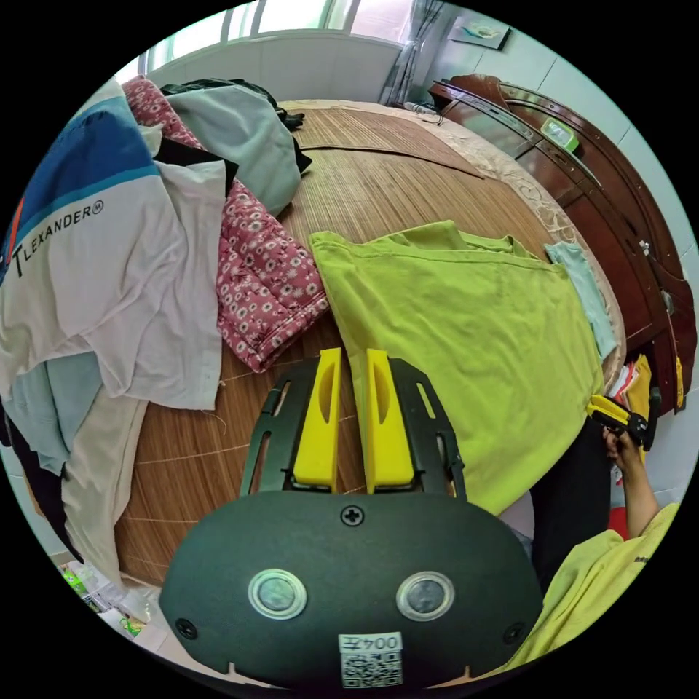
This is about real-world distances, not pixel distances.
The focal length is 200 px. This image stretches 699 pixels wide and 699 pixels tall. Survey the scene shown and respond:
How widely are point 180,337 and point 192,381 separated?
0.059 metres

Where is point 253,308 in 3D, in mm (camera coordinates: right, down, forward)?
(-112, -54, 210)

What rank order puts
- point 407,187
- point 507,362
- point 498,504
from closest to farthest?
point 498,504 → point 507,362 → point 407,187

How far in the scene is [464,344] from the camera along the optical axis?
0.957 ft

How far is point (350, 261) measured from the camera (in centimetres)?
25.3

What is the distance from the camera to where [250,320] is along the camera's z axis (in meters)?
0.209

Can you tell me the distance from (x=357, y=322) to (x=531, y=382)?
346 millimetres

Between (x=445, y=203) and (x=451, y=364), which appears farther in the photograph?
(x=445, y=203)

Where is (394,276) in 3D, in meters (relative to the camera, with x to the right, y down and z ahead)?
(0.062, -0.123, 0.296)

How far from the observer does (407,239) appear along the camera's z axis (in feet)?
1.089

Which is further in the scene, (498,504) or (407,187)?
(407,187)

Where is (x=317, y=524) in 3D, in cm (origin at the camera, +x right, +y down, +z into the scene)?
(-0.9, 4.5, 4.4)

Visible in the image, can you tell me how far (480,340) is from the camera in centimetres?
30.1

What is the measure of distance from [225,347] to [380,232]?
319mm

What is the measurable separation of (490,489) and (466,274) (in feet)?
1.226

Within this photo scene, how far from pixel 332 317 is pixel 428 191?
45.4 centimetres

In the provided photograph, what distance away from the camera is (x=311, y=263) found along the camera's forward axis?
0.779ft

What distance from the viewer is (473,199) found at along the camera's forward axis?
0.450 meters

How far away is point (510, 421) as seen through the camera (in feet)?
0.881

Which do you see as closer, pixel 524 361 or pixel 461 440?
pixel 461 440

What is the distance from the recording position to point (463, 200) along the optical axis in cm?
43.0

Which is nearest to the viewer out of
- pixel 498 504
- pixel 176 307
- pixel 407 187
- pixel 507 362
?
pixel 176 307

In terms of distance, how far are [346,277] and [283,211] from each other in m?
0.234
